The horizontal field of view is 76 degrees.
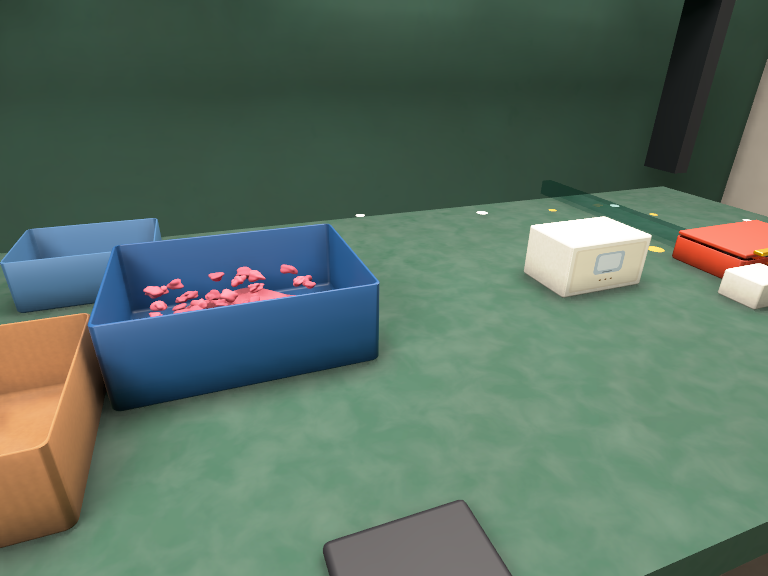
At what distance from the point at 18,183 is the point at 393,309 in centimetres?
115.9

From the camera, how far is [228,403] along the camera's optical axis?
60.0 centimetres

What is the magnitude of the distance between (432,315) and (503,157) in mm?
1197

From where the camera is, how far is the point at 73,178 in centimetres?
135.4

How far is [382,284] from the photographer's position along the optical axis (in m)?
0.909

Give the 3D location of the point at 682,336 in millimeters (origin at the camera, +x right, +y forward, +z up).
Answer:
(464, 757, -75)

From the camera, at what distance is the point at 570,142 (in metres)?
1.893

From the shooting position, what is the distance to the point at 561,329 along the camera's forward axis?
2.530 ft

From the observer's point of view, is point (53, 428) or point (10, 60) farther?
point (10, 60)

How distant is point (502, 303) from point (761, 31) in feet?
6.794

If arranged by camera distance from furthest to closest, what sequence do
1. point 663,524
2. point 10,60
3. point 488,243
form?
1. point 10,60
2. point 488,243
3. point 663,524

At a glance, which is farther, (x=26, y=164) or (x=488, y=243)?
(x=26, y=164)

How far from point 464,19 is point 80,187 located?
49.64 inches

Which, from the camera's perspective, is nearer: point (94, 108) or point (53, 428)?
point (53, 428)

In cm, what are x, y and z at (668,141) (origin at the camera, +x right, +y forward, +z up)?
(104.5, 179.1, 53.8)

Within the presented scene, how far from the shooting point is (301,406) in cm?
59.7

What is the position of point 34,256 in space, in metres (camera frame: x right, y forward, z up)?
(-0.644, 0.899, 0.058)

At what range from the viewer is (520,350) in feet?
2.347

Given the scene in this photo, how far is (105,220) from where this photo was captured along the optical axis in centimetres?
142.7

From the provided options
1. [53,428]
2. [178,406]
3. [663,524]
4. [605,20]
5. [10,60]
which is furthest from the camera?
[605,20]

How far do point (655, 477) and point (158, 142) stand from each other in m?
1.419

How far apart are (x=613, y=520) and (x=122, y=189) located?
1.449 metres

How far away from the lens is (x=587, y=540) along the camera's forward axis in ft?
1.438
